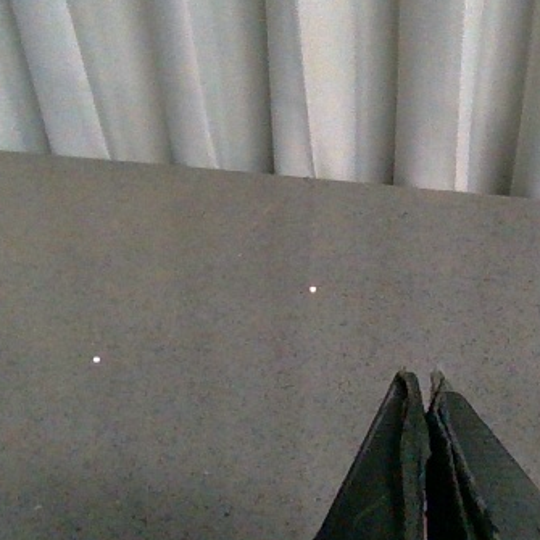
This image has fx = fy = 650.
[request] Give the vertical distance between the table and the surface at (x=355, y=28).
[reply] 17.0 centimetres
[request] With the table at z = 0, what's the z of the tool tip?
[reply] 23.4 centimetres
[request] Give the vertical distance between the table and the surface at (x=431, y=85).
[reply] 12.3 centimetres
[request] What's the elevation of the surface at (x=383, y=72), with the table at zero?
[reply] 12.5 centimetres
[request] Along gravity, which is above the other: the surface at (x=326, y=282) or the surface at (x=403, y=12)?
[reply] the surface at (x=403, y=12)
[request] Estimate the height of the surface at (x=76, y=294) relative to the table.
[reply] 0.0 centimetres
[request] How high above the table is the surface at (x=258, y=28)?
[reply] 16.8 centimetres
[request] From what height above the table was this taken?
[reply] 30.5 centimetres
